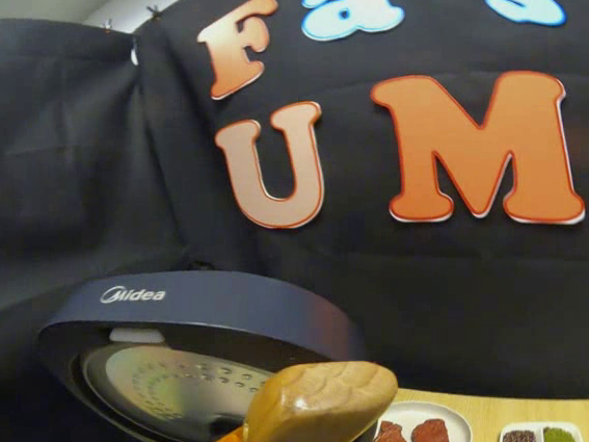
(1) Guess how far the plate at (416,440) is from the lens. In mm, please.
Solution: 402
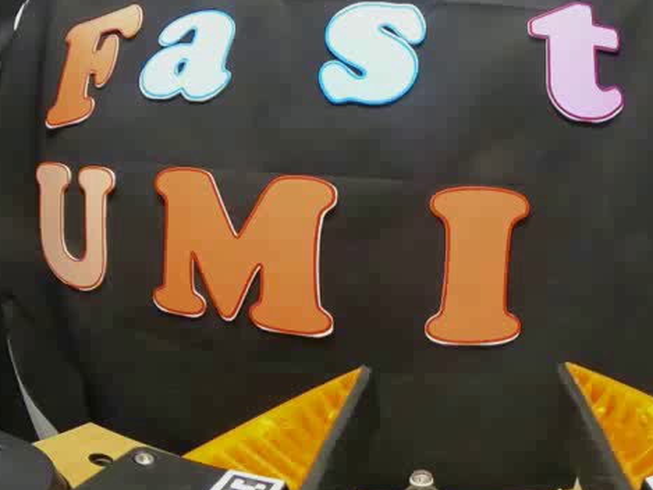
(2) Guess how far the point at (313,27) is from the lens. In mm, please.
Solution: 780
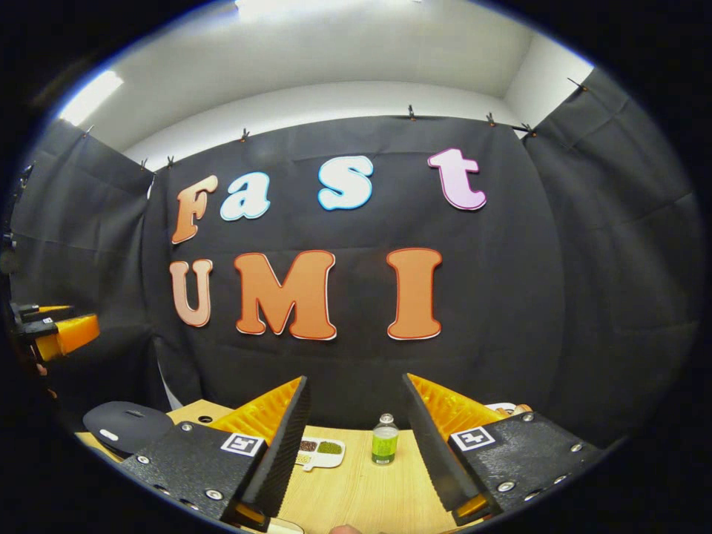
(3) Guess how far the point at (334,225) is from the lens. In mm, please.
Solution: 753
